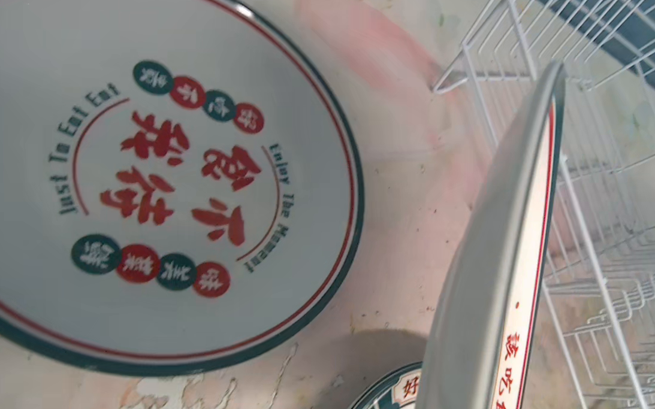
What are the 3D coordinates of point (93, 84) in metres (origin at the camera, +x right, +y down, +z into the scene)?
(-0.112, -0.053, 0.242)

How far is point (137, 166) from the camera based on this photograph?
0.24 metres

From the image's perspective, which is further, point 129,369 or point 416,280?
point 416,280

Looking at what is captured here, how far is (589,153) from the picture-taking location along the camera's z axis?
470mm

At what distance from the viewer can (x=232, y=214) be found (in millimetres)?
245

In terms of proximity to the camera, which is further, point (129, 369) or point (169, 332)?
point (169, 332)

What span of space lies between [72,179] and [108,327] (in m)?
0.07

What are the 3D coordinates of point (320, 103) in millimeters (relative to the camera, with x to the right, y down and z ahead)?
(-1, -58, 275)

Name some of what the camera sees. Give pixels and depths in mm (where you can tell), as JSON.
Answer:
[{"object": "orange sunburst plate", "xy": [480, 311]}, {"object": "red-character plate", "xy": [112, 161], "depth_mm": 232}]

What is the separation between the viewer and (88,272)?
0.21 meters

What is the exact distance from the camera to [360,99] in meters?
0.35

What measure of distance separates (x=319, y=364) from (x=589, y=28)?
0.61 metres

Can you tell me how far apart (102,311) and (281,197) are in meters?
0.10

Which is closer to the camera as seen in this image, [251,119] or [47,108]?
[47,108]

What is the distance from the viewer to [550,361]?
341 millimetres

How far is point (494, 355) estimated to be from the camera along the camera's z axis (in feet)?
0.21

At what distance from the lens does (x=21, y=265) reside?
198 millimetres

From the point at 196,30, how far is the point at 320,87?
7.2 centimetres
